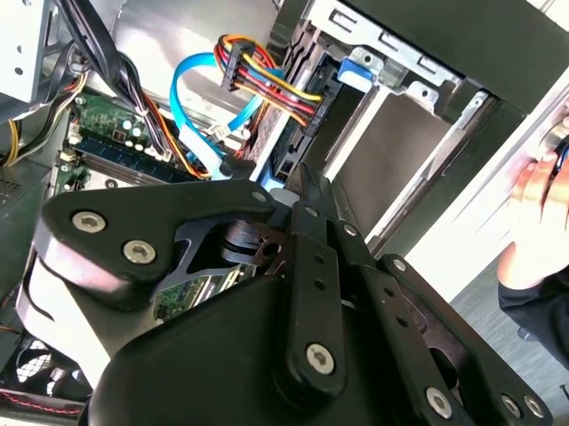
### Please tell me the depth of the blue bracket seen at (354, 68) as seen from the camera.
The camera is 16.9 centimeters from the blue bracket seen at (354, 68).

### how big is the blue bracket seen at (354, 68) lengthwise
It comes to about 1.8 centimeters.

